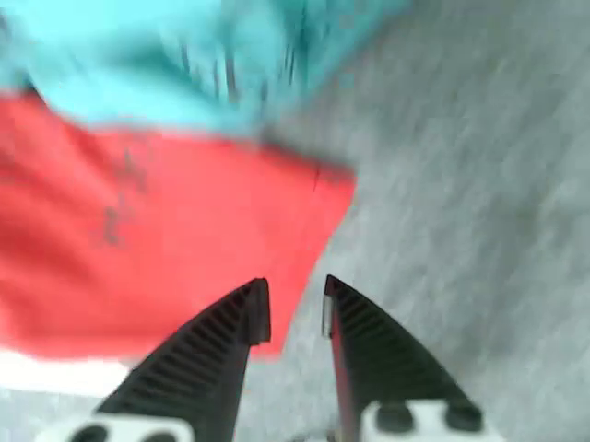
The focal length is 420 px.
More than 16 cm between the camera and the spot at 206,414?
no
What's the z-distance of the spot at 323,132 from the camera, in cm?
Looks like 15.0 cm.
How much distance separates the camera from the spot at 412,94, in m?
Looks like 0.142 m.
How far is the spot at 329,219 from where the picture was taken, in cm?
Somewhere near 17.2 cm.
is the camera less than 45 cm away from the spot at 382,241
yes
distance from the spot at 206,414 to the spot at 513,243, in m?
That's roughly 0.160 m.
